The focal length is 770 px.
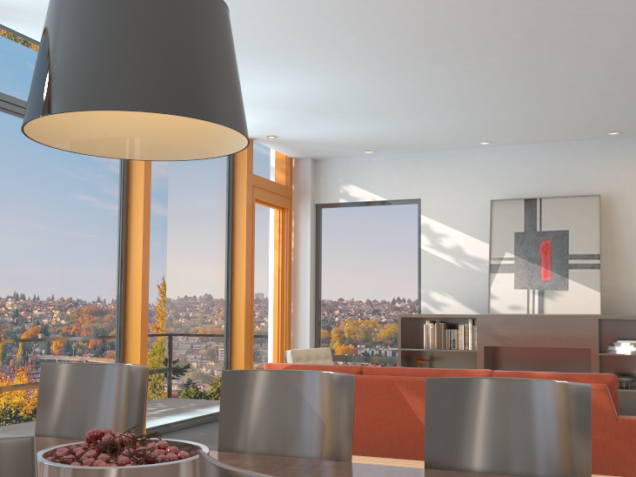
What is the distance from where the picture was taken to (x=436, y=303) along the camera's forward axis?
9250mm

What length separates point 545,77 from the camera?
6490 mm

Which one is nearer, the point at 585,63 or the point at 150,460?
the point at 150,460

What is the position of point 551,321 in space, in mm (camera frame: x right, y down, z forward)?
(2454, 875, 8074)

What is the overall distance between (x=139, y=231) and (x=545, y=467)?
5240mm

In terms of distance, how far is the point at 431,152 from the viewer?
945 cm

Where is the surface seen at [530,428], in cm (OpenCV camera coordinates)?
(63, 56, 227)

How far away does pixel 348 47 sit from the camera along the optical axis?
5.82 metres

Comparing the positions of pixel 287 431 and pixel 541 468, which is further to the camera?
pixel 287 431

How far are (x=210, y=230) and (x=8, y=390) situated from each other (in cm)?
321

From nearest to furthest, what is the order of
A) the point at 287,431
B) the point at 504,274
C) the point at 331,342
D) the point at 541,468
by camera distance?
the point at 541,468 < the point at 287,431 < the point at 504,274 < the point at 331,342

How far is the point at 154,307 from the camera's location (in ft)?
24.1

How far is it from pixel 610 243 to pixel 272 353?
4.15 meters

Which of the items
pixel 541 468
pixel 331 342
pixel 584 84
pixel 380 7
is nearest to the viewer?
pixel 541 468

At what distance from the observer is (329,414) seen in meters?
2.49

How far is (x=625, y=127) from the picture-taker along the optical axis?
818cm

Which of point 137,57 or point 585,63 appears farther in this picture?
point 585,63

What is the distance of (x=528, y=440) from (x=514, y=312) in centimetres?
646

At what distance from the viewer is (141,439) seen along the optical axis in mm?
2132

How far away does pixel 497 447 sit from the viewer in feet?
7.52

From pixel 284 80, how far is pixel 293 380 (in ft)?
14.6

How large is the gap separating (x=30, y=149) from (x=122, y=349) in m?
1.94

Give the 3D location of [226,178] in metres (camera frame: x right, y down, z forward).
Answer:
(-1.03, -0.67, 8.73)
